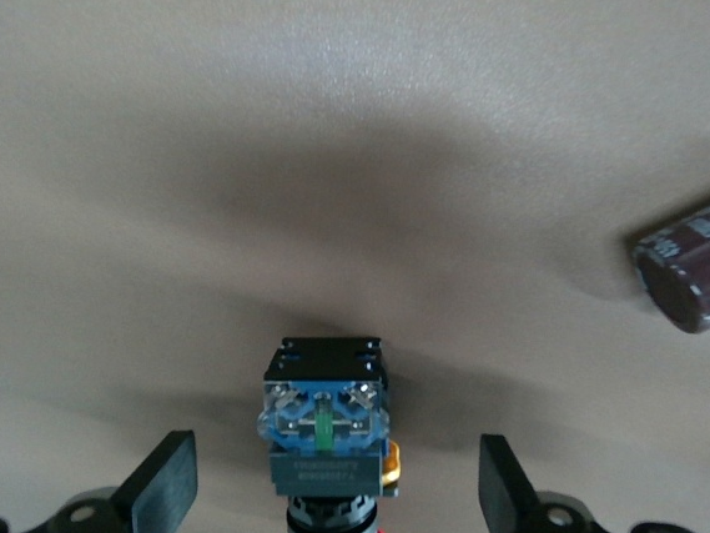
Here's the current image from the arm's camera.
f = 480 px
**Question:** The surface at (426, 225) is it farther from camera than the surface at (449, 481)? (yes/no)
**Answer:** no

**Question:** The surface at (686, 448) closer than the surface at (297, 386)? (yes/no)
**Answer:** no

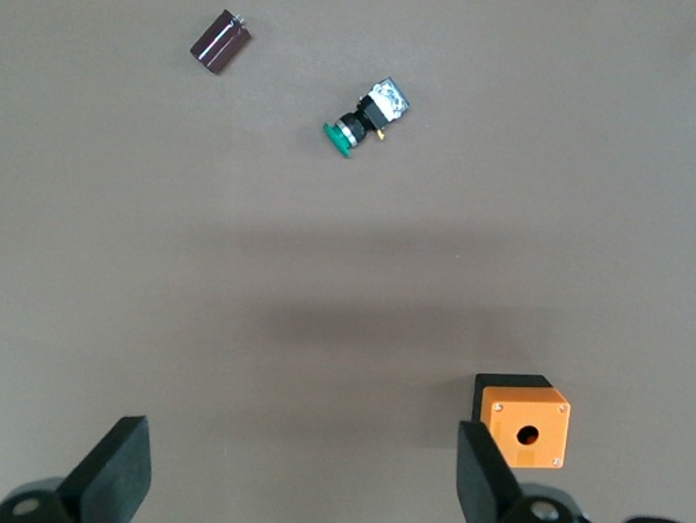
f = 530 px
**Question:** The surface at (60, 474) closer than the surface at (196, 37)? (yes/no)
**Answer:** no

